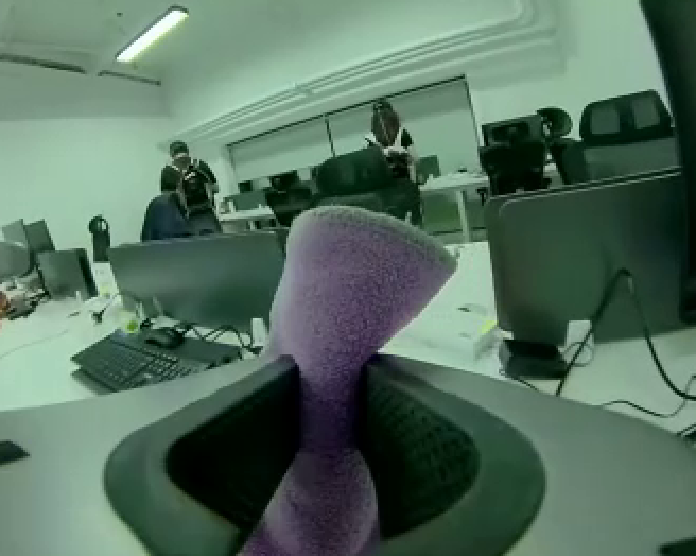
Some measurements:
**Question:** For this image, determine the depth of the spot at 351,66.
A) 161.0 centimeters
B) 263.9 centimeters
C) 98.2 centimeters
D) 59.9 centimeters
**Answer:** B

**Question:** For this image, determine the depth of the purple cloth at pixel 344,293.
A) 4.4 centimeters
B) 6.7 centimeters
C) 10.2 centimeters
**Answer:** C

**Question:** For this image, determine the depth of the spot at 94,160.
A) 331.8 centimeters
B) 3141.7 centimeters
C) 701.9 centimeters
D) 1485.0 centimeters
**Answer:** A

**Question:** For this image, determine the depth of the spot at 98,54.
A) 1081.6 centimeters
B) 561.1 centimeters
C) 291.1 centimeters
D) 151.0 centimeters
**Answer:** C

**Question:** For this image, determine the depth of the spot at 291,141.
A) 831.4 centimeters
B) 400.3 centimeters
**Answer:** B

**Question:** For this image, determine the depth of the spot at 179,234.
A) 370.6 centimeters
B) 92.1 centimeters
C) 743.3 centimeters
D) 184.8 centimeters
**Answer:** D

